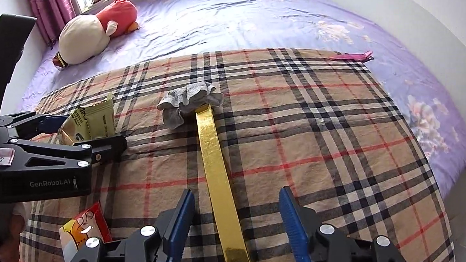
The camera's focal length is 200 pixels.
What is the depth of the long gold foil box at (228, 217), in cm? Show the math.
Real span ≈ 1.4 cm
Endpoints: (214, 221), (237, 215)
Span in pixels = √((237 − 214)² + (221 − 215)²) = 24 px
Distance = focal length × real span / span in pixels = 200 × 1.4 / 24 = 11.7 cm
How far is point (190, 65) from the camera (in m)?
0.229
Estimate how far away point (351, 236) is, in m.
0.105
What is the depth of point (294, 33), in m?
0.747
